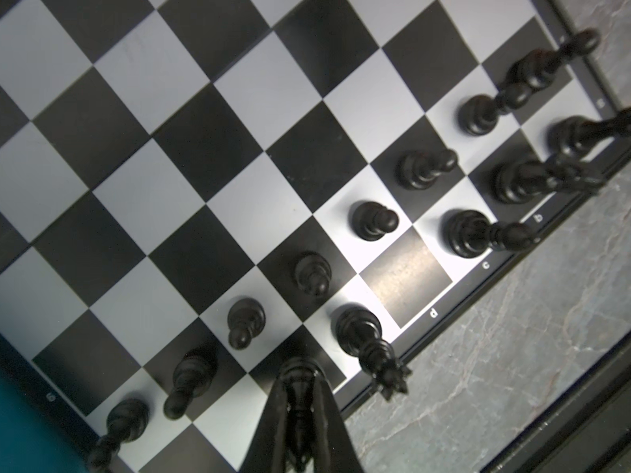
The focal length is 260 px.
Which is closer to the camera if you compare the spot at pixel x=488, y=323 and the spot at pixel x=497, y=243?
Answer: the spot at pixel x=497, y=243
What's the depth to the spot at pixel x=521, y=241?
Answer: 3.6 inches
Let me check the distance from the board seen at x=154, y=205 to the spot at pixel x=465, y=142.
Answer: 5.3 inches
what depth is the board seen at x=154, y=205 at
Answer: 4.1 inches
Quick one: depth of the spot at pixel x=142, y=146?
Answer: 4.1 inches
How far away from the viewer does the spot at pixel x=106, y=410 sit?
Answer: 4.2 inches
